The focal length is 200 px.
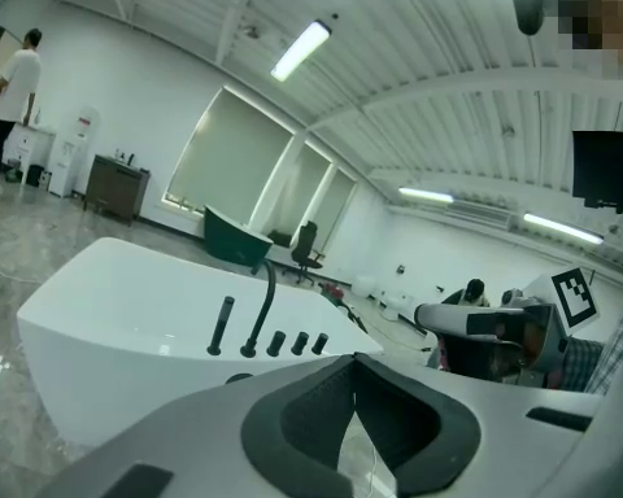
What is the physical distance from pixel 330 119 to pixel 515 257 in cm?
421.1

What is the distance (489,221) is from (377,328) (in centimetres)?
282.4

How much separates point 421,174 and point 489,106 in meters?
1.974

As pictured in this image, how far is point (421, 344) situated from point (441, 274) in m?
1.626

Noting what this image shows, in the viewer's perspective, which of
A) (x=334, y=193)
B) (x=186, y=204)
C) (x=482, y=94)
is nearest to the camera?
(x=482, y=94)

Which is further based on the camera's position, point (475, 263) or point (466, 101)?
point (475, 263)

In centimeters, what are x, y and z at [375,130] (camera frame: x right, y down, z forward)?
(99.4, -197.5, 281.5)

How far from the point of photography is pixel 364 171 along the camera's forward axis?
423.8 cm

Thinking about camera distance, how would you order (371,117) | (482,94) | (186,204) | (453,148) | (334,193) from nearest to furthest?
(482,94), (453,148), (371,117), (186,204), (334,193)

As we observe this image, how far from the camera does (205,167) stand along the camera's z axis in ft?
10.630

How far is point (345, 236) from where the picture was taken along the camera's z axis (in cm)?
487.6

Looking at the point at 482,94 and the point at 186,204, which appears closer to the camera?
the point at 482,94

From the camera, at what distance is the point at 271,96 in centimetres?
296.8

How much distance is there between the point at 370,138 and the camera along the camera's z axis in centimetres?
313.5

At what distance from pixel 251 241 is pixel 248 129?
6.892 ft

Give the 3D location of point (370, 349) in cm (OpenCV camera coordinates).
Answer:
(33.2, 59.8, 103.5)

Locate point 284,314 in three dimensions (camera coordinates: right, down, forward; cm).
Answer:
(-20.3, 47.9, 140.6)

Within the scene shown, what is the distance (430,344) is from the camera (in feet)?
9.808

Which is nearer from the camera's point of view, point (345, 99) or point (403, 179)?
point (345, 99)

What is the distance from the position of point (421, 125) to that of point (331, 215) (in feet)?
9.296

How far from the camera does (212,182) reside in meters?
3.370

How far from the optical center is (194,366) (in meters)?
0.499

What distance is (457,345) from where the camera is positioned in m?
0.164
